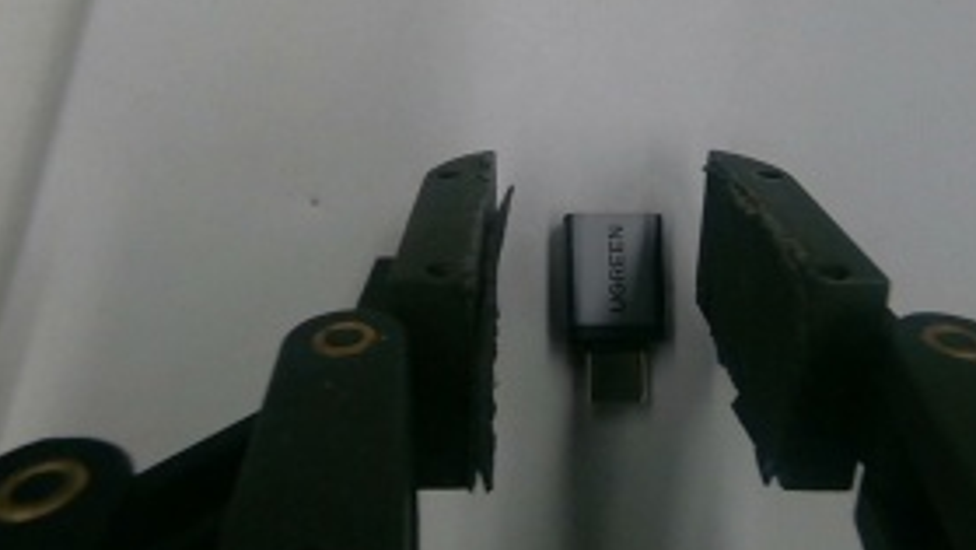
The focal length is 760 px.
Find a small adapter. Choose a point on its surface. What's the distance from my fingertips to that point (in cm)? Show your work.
Where the fingertips would meet: at (600, 219), depth ≈ 11.4 cm
Small adapter: at (613, 243), depth ≈ 10.9 cm
Forward = object depth - fingertip depth = 10.9 - 11.4 = -0.5 cm
Right of the fingertips ≈ 0.2 cm
Down from the fingertips ≈ 0.3 cm
Distance = √(forward² + right² + down²) = √((-0.5)² + 0.2² + 0.3²) = 0.6 cm
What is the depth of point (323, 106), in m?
0.121
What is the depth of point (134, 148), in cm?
11.9
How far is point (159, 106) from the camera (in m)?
0.121
